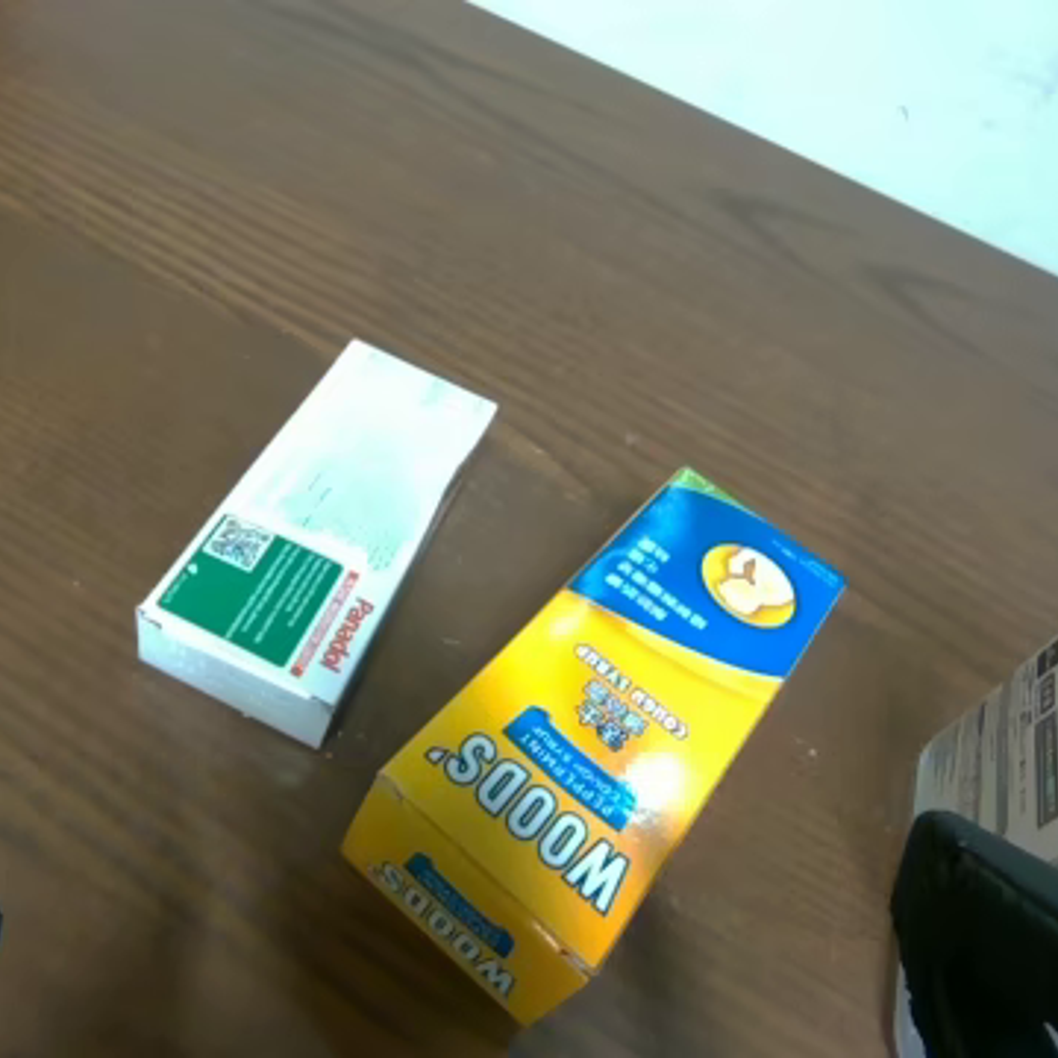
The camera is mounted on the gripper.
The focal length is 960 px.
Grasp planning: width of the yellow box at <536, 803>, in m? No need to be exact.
0.05 m

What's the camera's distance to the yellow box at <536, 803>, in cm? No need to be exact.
20 cm

